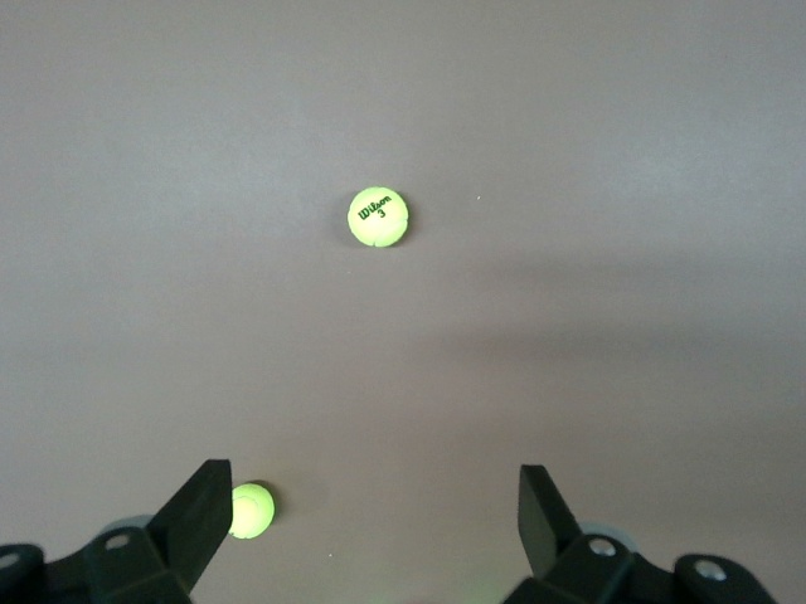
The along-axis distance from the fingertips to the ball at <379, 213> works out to 15.2 in.
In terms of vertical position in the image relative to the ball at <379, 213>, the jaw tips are further down.
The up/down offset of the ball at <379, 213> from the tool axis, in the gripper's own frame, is 5.2 in up.
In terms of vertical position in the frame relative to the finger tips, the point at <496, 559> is further down.
